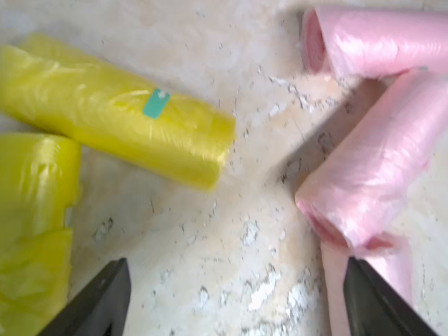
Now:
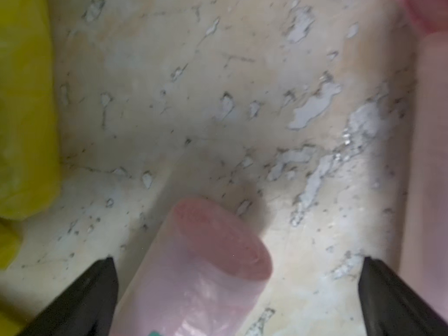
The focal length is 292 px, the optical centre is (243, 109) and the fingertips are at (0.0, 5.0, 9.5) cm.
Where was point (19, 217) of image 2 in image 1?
out of view
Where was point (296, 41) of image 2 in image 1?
[249, 243]
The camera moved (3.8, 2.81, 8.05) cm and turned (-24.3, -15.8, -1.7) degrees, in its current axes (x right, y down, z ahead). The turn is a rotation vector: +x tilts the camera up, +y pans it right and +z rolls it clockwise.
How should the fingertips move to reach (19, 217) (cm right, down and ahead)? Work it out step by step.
Same point in image 1: out of view, so can't triangulate
Depth ~ 12.4 cm
Right of the camera ~ -9.5 cm
Down from the camera ~ 4.3 cm
From the fingertips = (right, down, depth) - fingertips = (-9.5, 4.3, 12.4) - (0.0, 5.0, 9.5) = (-9.5, -0.7, 2.9) cm
Would the fingertips close on that exact spot? no
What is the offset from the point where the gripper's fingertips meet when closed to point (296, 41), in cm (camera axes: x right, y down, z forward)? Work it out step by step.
Same point in image 1: (249, 243)
Lens distortion: small, but non-square pixels can throw off triangulation
Depth ~ 13.5 cm
Right of the camera ~ 2.5 cm
Down from the camera ~ -3.0 cm
From the fingertips = (right, down, depth) - fingertips = (2.5, -3.0, 13.5) - (0.0, 5.0, 9.5) = (2.5, -8.0, 4.0) cm
Would the fingertips close on that exact spot? no
